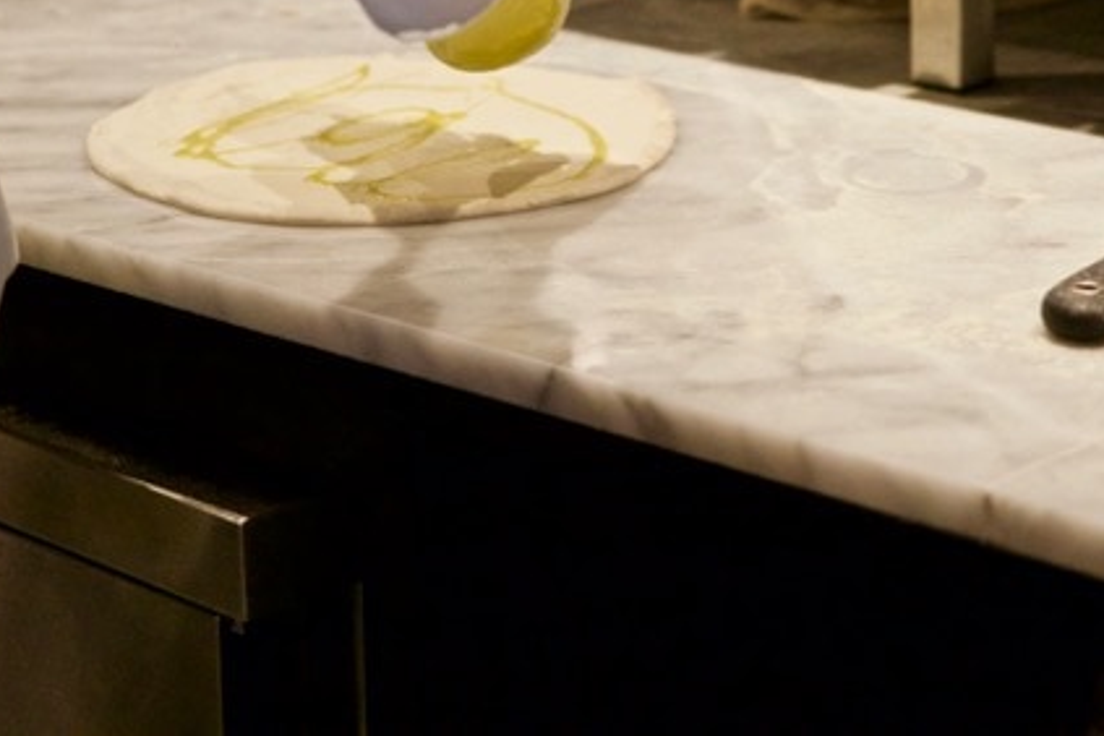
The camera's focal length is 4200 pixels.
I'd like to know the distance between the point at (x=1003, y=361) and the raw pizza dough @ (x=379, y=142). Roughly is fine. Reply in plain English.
The point at (x=1003, y=361) and the raw pizza dough @ (x=379, y=142) are 0.4 m apart.
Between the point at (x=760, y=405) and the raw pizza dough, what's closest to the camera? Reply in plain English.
Of the point at (x=760, y=405) and the raw pizza dough, the camera is closer to the point at (x=760, y=405).
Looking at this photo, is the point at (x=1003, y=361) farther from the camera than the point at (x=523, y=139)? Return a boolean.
false
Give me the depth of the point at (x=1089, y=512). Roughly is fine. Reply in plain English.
The camera sees the point at (x=1089, y=512) at a depth of 1.7 m.
